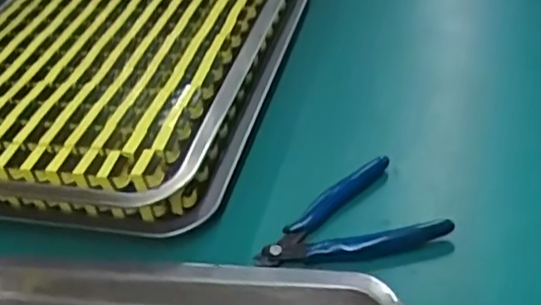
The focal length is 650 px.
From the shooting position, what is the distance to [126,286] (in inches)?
15.44

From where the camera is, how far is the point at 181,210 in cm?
43.6

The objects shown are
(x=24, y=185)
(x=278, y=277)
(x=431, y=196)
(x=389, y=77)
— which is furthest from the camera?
(x=431, y=196)

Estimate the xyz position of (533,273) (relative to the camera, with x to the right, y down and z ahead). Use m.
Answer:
(0.425, 0.195, 1.044)

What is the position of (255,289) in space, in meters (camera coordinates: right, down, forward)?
(-0.009, 0.080, 0.374)

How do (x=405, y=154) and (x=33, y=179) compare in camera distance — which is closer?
(x=33, y=179)

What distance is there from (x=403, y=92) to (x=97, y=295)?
531mm

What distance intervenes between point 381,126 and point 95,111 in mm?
482

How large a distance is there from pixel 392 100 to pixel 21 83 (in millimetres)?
468

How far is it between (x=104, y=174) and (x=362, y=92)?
479mm

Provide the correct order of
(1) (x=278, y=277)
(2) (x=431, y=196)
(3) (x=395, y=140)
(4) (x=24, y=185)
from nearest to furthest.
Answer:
(1) (x=278, y=277) < (4) (x=24, y=185) < (3) (x=395, y=140) < (2) (x=431, y=196)

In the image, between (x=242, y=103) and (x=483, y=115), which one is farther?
(x=483, y=115)

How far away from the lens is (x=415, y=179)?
1.00 m

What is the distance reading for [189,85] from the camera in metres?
0.48

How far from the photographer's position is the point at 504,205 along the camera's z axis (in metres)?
1.01

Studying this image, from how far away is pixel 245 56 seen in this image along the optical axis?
0.55 meters

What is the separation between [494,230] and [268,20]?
62.5cm

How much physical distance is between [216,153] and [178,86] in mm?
59

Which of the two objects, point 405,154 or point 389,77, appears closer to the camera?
point 389,77

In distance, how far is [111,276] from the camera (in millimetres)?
397

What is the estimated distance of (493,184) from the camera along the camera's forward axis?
3.331ft

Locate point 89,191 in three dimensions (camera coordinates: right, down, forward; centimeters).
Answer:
(-11.6, 2.5, 41.6)

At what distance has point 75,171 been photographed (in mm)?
434
